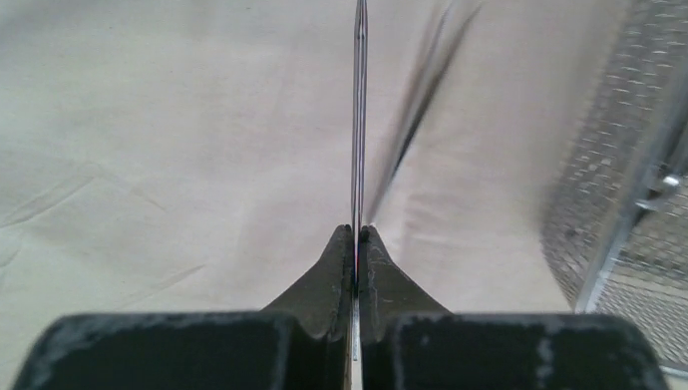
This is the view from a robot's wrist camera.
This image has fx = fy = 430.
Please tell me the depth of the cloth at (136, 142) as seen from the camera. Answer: About 22.4 cm
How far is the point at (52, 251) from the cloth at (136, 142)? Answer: About 8.6 cm
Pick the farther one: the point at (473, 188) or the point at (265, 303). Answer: The point at (265, 303)
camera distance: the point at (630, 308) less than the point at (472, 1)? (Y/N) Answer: N
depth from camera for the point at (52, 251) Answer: About 24.8 cm
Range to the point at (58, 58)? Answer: About 21.3 cm
